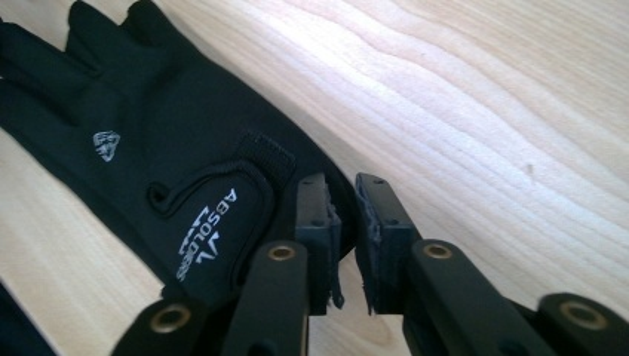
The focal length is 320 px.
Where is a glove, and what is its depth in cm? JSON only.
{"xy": [184, 159], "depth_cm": 14.8}
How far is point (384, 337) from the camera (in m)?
0.144
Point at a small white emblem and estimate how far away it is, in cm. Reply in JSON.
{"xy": [106, 138], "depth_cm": 16.5}
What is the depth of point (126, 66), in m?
0.174
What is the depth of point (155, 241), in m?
0.144
